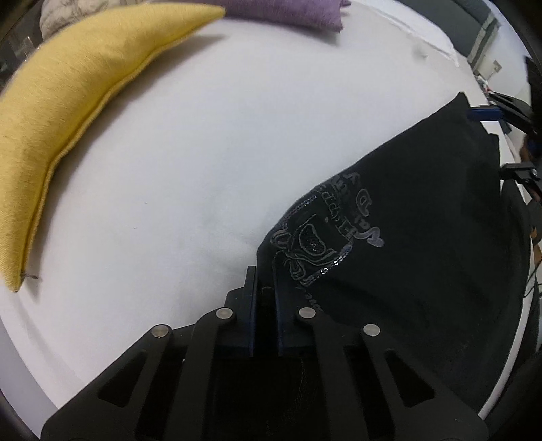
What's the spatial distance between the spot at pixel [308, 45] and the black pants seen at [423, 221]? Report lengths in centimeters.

27.9 cm.

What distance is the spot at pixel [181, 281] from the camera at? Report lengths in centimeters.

12.0 cm.

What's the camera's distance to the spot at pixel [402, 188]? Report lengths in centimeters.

13.5 cm.

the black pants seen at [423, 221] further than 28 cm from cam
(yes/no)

No.

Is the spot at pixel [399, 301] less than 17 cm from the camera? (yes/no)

Yes.

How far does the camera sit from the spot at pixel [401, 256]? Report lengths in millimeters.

120 mm.

